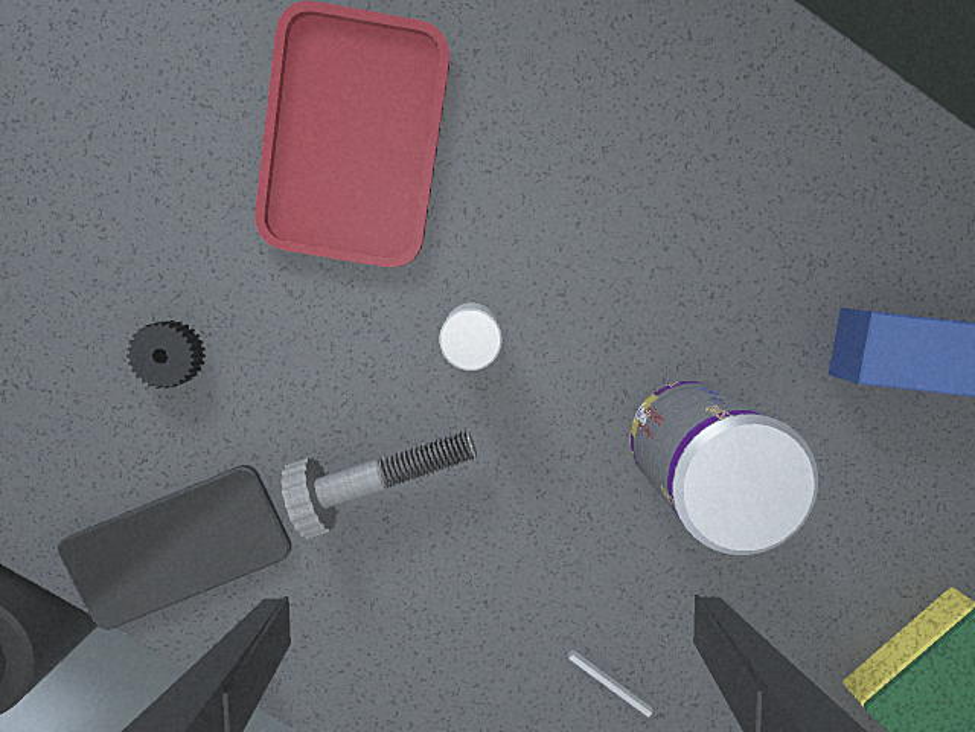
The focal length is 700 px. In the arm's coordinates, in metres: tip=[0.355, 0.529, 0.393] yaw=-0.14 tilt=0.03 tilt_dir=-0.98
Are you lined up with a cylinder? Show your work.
Cylinder: at (471, 337)
Going straight down, the gripper lands at: (481, 365)
Gap right in the image ≈ -0.005 m
Gap up in the image ≈ 0.024 m
Image right, in the arm's axes = (cos(yaw), sin(yaw)) = (cos(-0.14), sin(-0.14)) = (0.990, -0.140)
Image up, in the arm's axes = (-sin(yaw), cos(yaw)) = (0.140, 0.990)
Move = gap right × image right + gap up × image up = -0.005 × (0.990, -0.140) + 0.024 × (0.140, 0.990) = (-0.002, 0.024) m
Goal = tip + move = (0.355, 0.529) + (-0.002, 0.024) = (0.353, 0.553) m
Length of the move = √((-0.002)² + 0.024²) = 0.024 m
Lined up (within 0.02 m)? 0.024 ≥ 0.02, so no
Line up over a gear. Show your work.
Gear: at (156, 357)
Going straight down, the gripper lands at: (481, 365)
Gap right in the image ≈ -0.202 m
Gap up in the image ≈ 0.009 m
Image right, in the arm's axes = (cos(yaw), sin(yaw)) = (cos(-0.14), sin(-0.14)) = (0.990, -0.140)
Image up, in the arm's axes = (-sin(yaw), cos(yaw)) = (0.140, 0.990)
Move = gap right × image right + gap up × image up = -0.202 × (0.990, -0.140) + 0.009 × (0.140, 0.990) = (-0.199, 0.037) m
Goal = tip + move = (0.355, 0.529) + (-0.199, 0.037) = (0.156, 0.566) m
Length of the move = √((-0.199)² + 0.037²) = 0.202 m
Already lined up (within 0.02 m)? 0.202 ≥ 0.02, so no
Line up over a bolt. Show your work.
Bolt: at (326, 491)
Going straight down, the gripper lands at: (481, 365)
Gap right in the image ≈ -0.096 m
Gap up in the image ≈ -0.072 m
Image right, in the arm's axes = (cos(yaw), sin(yaw)) = (cos(-0.14), sin(-0.14)) = (0.990, -0.140)
Image up, in the arm's axes = (-sin(yaw), cos(yaw)) = (0.140, 0.990)
Move = gap right × image right + gap up × image up = -0.096 × (0.990, -0.140) + (-0.072) × (0.140, 0.990) = (-0.105, -0.058) m
Goal = tip + move = (0.355, 0.529) + (-0.105, -0.058) = (0.250, 0.471) m
Length of the move = √((-0.105)² + (-0.058)²) = 0.120 m
Already lined up (within 0.02 m)? 0.120 ≥ 0.02, so no
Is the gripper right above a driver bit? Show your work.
Driver bit: at (610, 683)
Going straight down, the gripper lands at: (481, 365)
Gap right in the image ≈ 0.086 m
Gap up in the image ≈ -0.219 m
Image right, in the arm's axes = (cos(yaw), sin(yaw)) = (cos(-0.14), sin(-0.14)) = (0.990, -0.140)
Image up, in the arm's axes = (-sin(yaw), cos(yaw)) = (0.140, 0.990)
Move = gap right × image right + gap up × image up = 0.086 × (0.990, -0.140) + (-0.219) × (0.140, 0.990) = (0.054, -0.229) m
Goal = tip + move = (0.355, 0.529) + (0.054, -0.229) = (0.409, 0.300) m
Length of the move = √(0.054² + (-0.229)²) = 0.235 m
Lined up (within 0.02 m)? 0.235 ≥ 0.02, so no
